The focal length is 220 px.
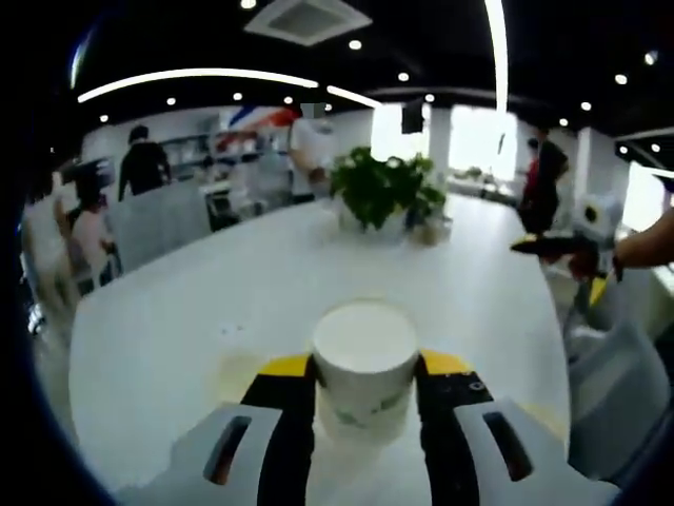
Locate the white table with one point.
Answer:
(158,337)

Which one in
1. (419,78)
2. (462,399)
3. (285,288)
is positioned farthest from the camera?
(419,78)

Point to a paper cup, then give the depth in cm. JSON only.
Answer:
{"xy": [364, 358], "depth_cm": 8.6}

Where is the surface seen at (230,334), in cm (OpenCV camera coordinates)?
(-23.3, 13.6, 34.2)

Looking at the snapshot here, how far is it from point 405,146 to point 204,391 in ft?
18.39

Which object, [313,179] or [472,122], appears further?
[472,122]

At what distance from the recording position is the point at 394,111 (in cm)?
464.7

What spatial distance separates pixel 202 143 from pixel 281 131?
80.35 inches

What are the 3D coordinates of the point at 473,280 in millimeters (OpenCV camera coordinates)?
(297, 55, 529)

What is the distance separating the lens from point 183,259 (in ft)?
1.93

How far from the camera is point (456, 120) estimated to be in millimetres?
4063

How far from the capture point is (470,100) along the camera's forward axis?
11.988 feet

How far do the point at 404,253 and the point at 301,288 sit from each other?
1.078ft

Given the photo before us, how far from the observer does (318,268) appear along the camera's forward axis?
571 mm

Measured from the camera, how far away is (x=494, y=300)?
1.473 ft

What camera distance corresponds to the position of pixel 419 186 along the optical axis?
651 mm

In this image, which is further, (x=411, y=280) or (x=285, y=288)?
(x=411, y=280)

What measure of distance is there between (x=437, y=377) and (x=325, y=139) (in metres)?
1.50

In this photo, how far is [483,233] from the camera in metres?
0.87
